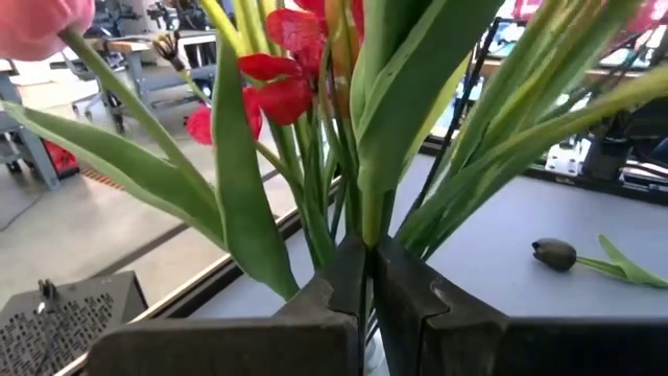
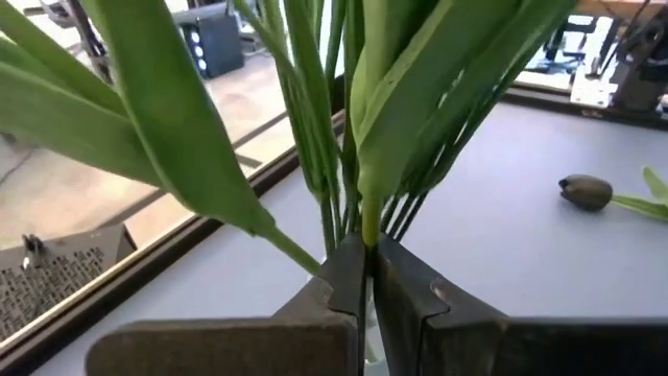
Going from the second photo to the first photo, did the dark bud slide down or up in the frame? Down
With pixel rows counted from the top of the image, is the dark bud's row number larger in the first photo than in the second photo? Yes
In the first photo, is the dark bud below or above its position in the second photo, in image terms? Below
